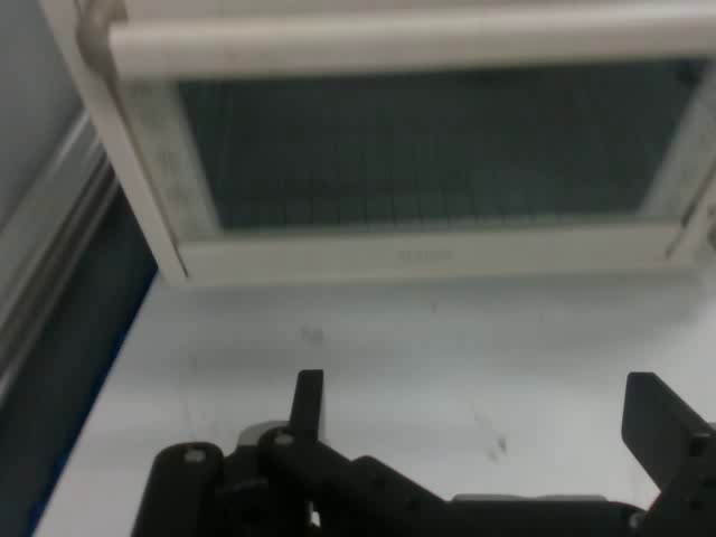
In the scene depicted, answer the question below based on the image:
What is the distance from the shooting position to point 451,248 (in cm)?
47.9

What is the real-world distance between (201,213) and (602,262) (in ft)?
0.939

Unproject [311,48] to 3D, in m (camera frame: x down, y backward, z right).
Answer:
(-0.105, -0.326, -0.023)

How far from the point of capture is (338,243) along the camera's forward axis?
471mm

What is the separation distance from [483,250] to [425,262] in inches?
1.66

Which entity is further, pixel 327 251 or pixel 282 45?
pixel 327 251

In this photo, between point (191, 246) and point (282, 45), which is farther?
point (191, 246)

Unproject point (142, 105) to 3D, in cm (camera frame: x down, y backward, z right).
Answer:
(-8.7, -36.7, -11.6)

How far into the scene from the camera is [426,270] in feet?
1.618

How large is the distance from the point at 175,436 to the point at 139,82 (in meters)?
0.293

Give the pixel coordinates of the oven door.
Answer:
(425, 147)

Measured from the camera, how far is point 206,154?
1.373ft

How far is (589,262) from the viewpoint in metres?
0.494

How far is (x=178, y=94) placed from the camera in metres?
0.367

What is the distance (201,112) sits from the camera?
0.388 meters

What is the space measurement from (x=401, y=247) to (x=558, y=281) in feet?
0.691

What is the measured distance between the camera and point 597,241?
0.479 meters
